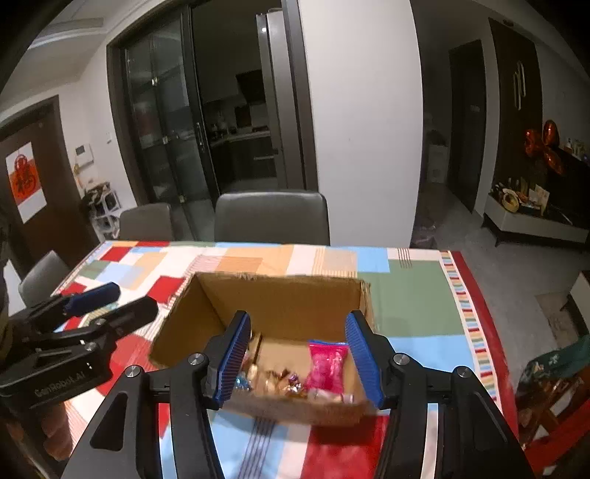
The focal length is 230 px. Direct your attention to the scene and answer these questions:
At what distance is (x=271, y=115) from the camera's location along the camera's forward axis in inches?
50.31

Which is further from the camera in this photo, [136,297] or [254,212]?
[254,212]

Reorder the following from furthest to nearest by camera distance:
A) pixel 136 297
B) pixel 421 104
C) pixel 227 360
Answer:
pixel 421 104
pixel 136 297
pixel 227 360

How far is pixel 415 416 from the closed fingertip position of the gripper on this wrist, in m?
0.088

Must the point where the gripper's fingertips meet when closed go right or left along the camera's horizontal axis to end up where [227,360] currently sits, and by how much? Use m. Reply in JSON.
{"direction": "left", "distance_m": 0.029}

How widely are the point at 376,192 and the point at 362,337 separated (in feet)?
4.122

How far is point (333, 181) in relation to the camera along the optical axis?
123.3 centimetres

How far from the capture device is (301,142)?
1.134 m

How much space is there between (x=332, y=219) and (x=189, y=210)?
1162 millimetres

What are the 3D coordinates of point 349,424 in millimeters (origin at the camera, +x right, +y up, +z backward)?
(62, -208, -216)

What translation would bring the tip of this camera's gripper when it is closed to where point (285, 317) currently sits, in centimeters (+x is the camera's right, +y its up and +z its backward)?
(-1.9, -5.5, -18.9)

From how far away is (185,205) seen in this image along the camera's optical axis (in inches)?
65.20

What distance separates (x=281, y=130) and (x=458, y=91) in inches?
99.64

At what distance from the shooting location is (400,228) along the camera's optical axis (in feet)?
4.328

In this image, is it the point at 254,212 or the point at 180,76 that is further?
the point at 180,76

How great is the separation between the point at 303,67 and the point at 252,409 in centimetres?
129.9

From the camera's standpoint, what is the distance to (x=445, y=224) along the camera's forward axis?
1915 millimetres

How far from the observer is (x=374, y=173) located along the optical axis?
115.2 cm

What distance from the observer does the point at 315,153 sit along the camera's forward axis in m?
1.153

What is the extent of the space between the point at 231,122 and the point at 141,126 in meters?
2.277

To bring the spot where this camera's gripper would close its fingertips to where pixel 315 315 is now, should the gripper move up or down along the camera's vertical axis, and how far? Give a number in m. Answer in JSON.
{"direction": "down", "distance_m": 0.049}

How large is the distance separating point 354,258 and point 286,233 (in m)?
0.217

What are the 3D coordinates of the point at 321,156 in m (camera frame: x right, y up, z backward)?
(0.124, 0.533, -1.155)

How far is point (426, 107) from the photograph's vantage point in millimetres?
2440

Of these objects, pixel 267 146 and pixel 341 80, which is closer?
pixel 341 80

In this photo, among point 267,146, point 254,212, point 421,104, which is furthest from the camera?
point 267,146

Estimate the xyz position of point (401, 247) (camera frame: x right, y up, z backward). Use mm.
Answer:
(676, 46, -1397)
